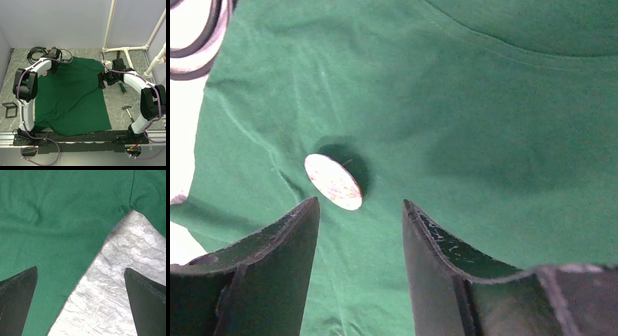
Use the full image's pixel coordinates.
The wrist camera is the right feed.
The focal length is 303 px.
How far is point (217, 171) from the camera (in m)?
0.241
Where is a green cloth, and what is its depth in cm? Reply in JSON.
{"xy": [496, 140], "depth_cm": 14.1}
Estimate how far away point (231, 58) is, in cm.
18.3
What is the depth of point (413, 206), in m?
0.128
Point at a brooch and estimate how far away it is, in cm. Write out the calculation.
Position in the image: (333, 182)
Edges: (306, 157), (361, 204)
Size in pixels = √((361 − 306)² + (204 − 157)²) = 72 px
Actual size ≈ 4.4 cm
Distance from the camera = focal length × actual size / size in pixels = 303 × 4.4 / 72 = 18.5 cm
